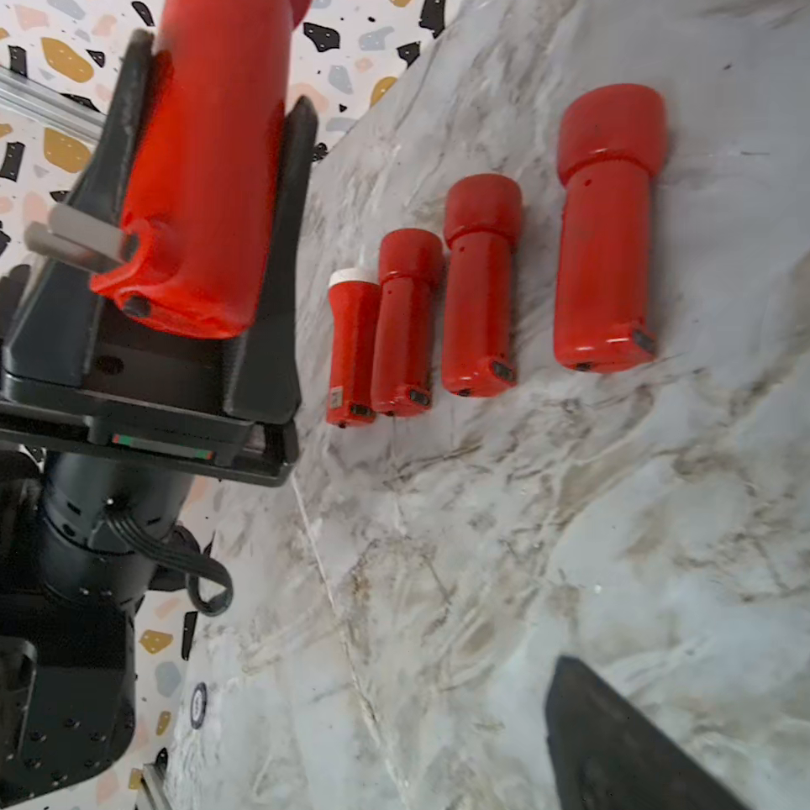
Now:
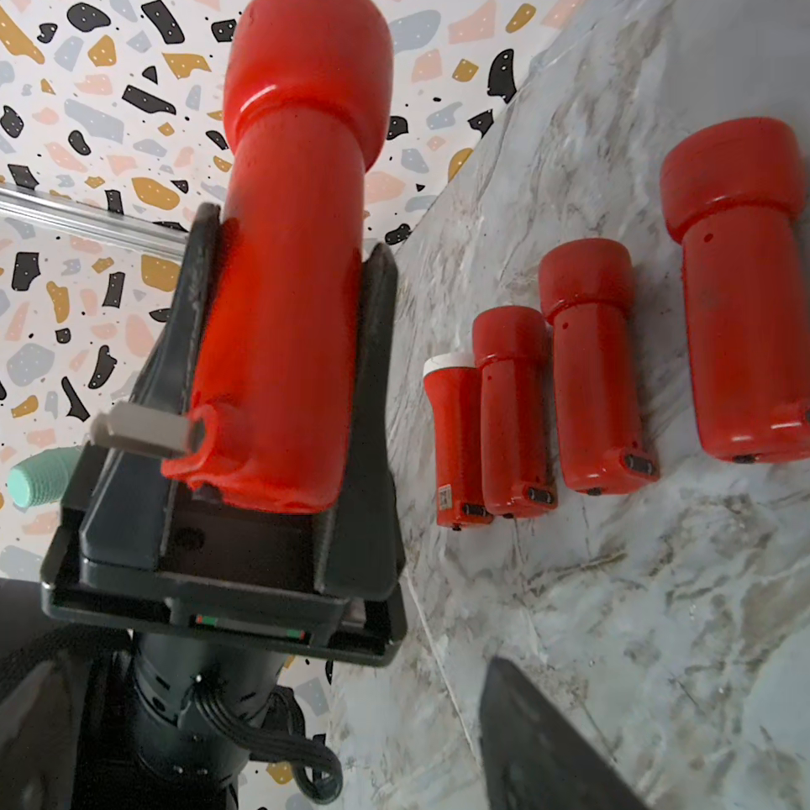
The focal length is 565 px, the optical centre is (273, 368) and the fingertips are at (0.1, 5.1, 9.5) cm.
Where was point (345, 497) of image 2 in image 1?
[256, 331]
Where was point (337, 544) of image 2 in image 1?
[246, 371]
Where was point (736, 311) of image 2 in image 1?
[597, 247]
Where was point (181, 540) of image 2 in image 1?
[101, 365]
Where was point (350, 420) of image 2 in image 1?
[266, 260]
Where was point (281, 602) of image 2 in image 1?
[193, 422]
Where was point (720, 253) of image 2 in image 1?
[595, 196]
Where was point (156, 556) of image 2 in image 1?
[80, 373]
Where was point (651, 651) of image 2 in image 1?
[489, 520]
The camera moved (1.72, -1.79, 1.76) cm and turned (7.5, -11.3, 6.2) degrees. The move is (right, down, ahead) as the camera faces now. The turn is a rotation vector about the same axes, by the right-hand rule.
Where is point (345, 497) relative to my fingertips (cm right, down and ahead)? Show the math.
In image 1: (256, 331)
Lens distortion: small, but non-square pixels can throw off triangulation
Estimated depth: about 13.5 cm
Right of the camera: about 1.7 cm
Down from the camera: about 2.9 cm
Offset = (right, down, depth) - fingertips = (1.7, 2.9, 13.5) - (0.1, 5.1, 9.5) = (1.6, -2.2, 4.0) cm
Between the fingers? no
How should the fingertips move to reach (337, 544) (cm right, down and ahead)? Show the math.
In image 1: (246, 371)
Lens distortion: small, but non-square pixels can throw off triangulation
Estimated depth: about 13.7 cm
Right of the camera: about 1.5 cm
Down from the camera: about 4.0 cm
Offset = (right, down, depth) - fingertips = (1.5, 4.0, 13.7) - (0.1, 5.1, 9.5) = (1.4, -1.1, 4.2) cm
Between the fingers? no
